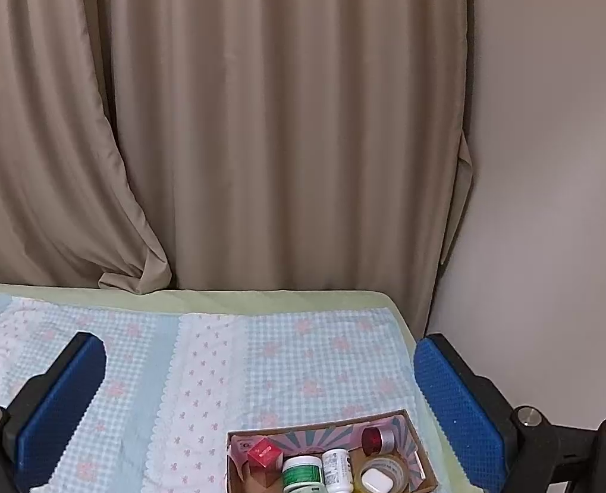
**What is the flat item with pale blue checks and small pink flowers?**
A cloth bed cover

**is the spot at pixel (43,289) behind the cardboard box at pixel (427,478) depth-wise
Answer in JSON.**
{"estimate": true}

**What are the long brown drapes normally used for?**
Covering a window

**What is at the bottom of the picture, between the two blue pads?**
An open box of small items

